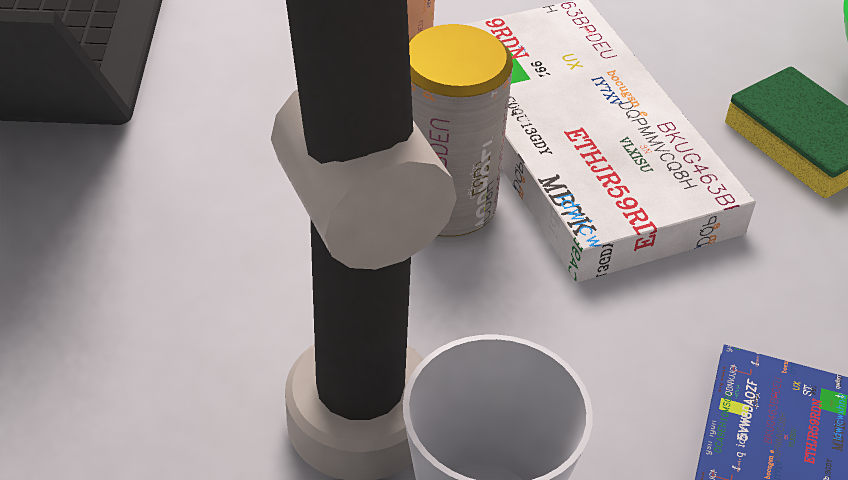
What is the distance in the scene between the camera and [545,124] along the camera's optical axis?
83.2 cm

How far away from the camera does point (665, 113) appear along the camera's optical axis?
0.844m

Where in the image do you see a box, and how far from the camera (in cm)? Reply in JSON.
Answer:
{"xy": [606, 147], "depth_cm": 81.8}

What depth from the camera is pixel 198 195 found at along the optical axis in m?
0.815

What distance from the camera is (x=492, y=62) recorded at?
2.385 ft

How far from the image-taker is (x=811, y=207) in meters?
0.831

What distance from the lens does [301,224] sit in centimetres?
80.1

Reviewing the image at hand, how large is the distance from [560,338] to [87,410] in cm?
27.3

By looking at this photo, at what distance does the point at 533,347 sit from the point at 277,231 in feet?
0.776

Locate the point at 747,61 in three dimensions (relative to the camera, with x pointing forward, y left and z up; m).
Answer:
(0.937, -0.240, 0.133)

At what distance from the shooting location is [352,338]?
1.992 ft

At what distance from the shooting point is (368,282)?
0.578m

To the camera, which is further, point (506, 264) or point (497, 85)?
point (506, 264)

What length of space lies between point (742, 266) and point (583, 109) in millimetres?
149

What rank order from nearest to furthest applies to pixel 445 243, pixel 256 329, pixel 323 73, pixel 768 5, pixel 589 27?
pixel 323 73 → pixel 256 329 → pixel 445 243 → pixel 589 27 → pixel 768 5

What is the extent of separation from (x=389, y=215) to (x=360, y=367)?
11.5 cm

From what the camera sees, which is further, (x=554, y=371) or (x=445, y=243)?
(x=445, y=243)

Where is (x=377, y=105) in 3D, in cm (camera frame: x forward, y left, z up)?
(50.4, 1.9, 5.4)

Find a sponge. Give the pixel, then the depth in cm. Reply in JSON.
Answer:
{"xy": [796, 128], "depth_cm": 84.6}
